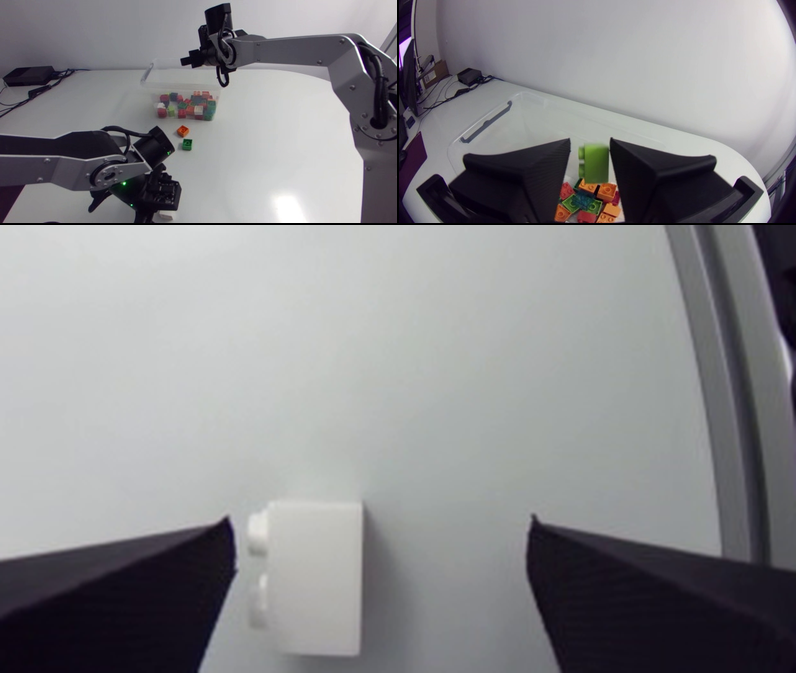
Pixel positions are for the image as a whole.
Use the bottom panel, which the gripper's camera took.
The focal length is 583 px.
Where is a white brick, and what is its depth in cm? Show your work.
Position in the image: (309, 577)
Edge pixels: (257, 579), (363, 579)
Size in pixels = 363 - 257 = 106 px
Physical size ≈ 2.1 cm
Depth = focal length · physical size / size in pixels = 583 · 2.1 / 106 = 11.5 cm
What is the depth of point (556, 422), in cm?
14.9
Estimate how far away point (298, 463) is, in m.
0.144
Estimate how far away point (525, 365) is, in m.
0.151
